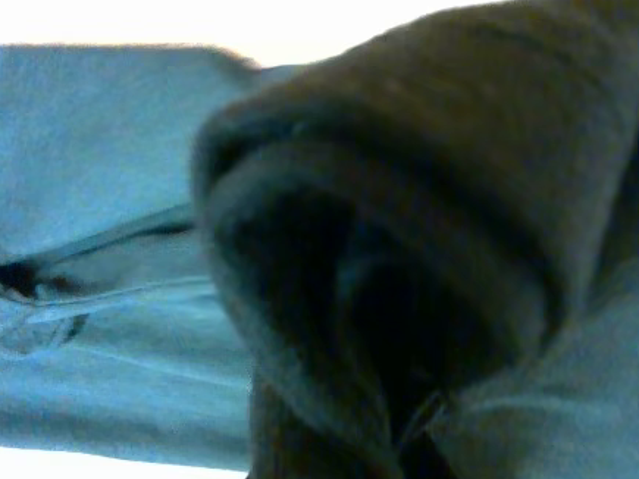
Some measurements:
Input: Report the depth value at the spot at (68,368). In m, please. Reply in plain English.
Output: Along the camera's viewing axis, the spot at (68,368) is 0.231 m out.
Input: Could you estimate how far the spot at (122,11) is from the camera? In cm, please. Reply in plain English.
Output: Relative to the camera, the spot at (122,11) sits at a depth of 16.1 cm.
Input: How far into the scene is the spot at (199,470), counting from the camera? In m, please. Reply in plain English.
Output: The camera sees the spot at (199,470) at a depth of 0.244 m.
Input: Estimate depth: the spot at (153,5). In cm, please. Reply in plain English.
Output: Seen from the camera, the spot at (153,5) lies at a depth of 15.7 cm.
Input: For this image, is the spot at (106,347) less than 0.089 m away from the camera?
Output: No.
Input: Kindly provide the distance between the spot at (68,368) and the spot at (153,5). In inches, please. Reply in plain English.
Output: Measured point to point, the spot at (68,368) and the spot at (153,5) are 6.6 in apart.
